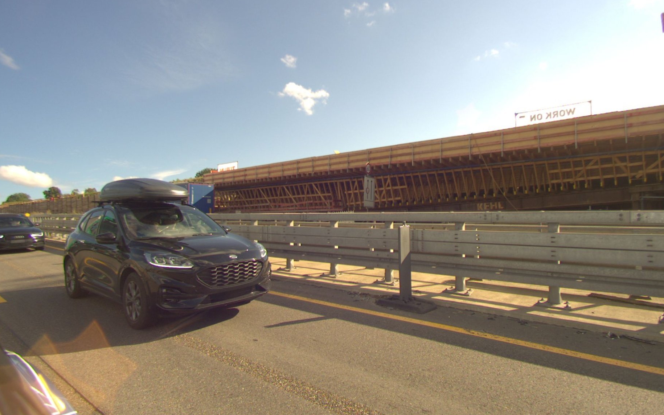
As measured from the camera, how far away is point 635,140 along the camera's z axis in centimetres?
1780

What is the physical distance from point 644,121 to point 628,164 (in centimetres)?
283

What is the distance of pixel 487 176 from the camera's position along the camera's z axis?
2559 cm

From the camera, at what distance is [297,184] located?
32656 millimetres

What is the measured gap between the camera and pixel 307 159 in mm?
29954

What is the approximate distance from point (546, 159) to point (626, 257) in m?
18.3

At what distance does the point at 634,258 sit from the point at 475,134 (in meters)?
18.3

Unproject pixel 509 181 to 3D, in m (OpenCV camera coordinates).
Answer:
(12.04, -1.75, 24.78)

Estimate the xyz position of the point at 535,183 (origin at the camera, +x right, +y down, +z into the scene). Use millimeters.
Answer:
(13217, -1565, 23759)

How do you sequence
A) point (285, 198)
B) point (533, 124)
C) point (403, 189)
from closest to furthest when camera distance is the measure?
1. point (533, 124)
2. point (403, 189)
3. point (285, 198)

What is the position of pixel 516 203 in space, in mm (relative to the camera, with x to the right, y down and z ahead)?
(11350, -245, 22502)

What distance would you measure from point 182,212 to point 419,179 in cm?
2120

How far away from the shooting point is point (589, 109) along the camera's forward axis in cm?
1807

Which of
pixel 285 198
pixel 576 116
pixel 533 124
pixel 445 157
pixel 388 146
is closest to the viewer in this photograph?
pixel 576 116

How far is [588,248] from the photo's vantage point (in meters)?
4.71

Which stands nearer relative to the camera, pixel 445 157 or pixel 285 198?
pixel 445 157

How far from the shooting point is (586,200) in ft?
66.7

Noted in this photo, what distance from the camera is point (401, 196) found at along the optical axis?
89.1 ft

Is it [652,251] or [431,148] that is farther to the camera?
[431,148]

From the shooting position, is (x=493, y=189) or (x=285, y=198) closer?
(x=493, y=189)

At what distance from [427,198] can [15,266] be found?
22.9 metres

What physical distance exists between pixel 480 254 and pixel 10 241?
54.1ft

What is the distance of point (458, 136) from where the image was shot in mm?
22048
